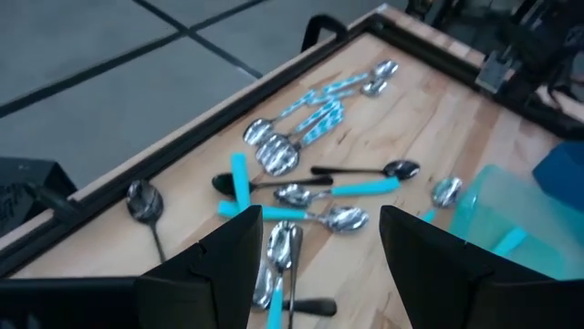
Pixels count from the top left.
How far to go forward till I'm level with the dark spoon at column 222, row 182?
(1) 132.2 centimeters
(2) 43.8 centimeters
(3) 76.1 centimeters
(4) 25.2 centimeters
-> (4)
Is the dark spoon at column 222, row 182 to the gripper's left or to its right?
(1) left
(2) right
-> (1)
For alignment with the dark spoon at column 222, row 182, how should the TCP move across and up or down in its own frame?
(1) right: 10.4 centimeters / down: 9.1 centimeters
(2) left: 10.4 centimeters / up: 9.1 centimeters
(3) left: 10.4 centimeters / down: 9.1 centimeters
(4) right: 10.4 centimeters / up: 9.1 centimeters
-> (3)
